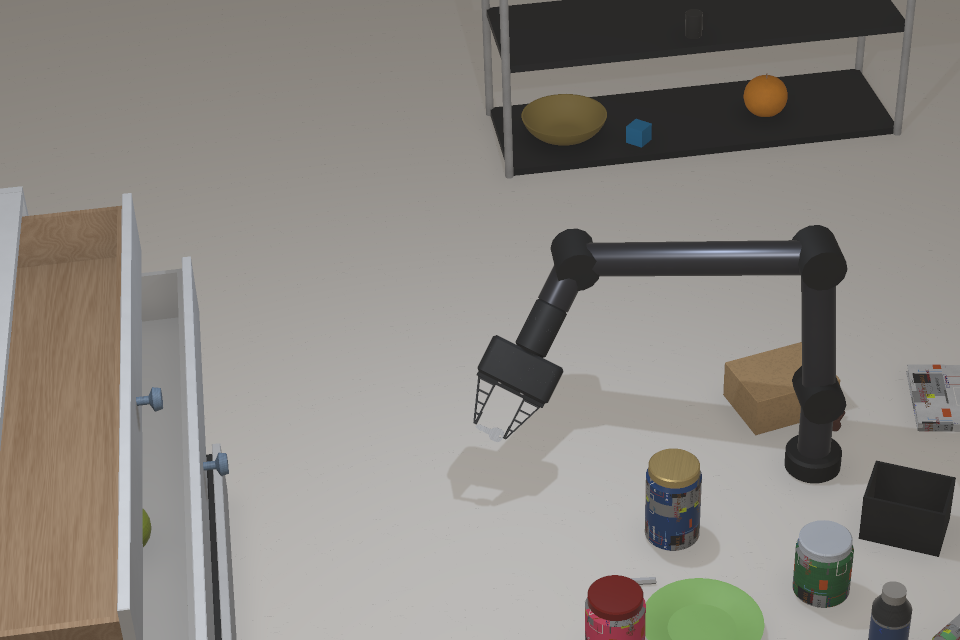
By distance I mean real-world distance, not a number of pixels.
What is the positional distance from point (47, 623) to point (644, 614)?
2.583 feet

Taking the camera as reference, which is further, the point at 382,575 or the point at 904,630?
the point at 382,575

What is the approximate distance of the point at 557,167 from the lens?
131.96 inches

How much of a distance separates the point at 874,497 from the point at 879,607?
0.292 metres

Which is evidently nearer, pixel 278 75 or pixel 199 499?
pixel 199 499

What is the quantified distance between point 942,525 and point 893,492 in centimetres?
11.4

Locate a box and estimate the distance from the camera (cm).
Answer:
(765,388), 272.5 cm

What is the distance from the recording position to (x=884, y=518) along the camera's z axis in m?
2.514

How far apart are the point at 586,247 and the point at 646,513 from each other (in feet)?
1.220

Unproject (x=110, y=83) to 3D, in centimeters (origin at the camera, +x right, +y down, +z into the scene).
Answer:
(-73.1, -46.8, 368.5)

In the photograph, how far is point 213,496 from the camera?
8.336ft

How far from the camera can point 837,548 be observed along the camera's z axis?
2.399 m

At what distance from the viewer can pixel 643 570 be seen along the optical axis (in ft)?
8.258

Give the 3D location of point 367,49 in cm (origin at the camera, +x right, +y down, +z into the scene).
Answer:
(-22.7, -54.6, 376.1)

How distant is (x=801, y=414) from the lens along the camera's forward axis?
2.613 meters

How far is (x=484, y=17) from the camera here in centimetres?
340.5

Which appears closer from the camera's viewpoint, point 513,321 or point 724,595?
point 724,595

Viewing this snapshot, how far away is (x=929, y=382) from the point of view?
280.1 centimetres
